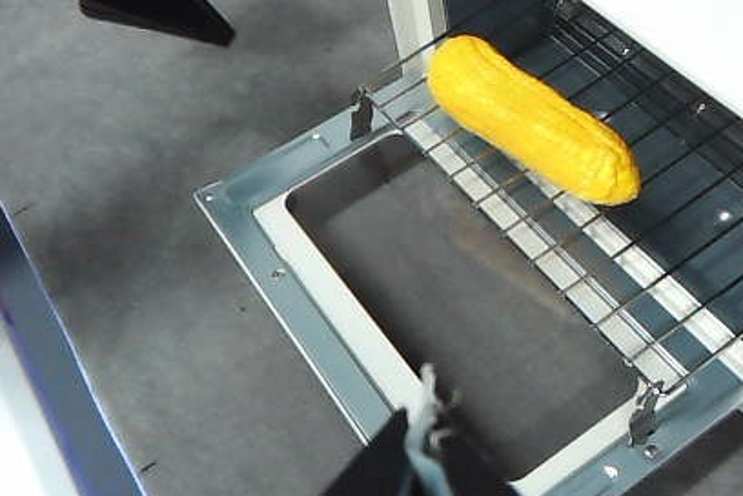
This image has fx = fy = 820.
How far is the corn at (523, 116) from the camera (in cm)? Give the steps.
Real size ≈ 12.9 cm
Edges: (433, 55), (636, 194)
Apparent size = √((636 - 433)² + (194 - 55)²) = 246 px
Depth = focal length × real size / apparent size = 820 × 12.9 / 246 = 43.0 cm
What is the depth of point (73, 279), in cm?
52.7
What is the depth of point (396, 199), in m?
0.532
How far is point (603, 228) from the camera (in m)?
0.455
